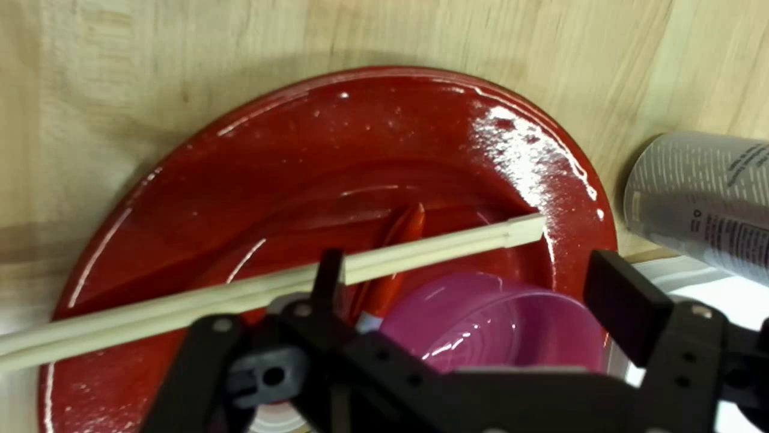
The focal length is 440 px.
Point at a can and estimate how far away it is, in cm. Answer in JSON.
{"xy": [703, 198], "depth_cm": 20.7}
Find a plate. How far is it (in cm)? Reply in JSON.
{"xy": [336, 132], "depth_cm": 15.9}
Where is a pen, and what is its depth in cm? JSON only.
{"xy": [385, 295], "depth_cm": 19.5}
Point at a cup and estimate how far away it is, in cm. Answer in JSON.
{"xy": [492, 324], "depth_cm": 23.4}
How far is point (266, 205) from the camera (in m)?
0.165
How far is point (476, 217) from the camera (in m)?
0.206
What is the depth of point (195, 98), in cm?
15.2
